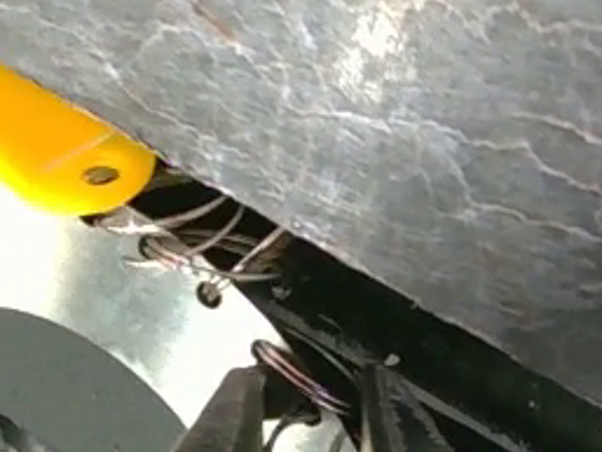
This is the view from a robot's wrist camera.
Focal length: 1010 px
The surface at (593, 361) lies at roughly 127mm from the camera.
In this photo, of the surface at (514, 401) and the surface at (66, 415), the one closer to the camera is the surface at (514, 401).
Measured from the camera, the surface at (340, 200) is 135mm away.
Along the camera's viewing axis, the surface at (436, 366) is 149mm out.
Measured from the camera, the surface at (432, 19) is 119mm away.
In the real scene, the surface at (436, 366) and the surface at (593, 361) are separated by 28mm, point to point.
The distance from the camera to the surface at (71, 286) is 167mm.
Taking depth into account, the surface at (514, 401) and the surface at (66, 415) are 81mm apart.
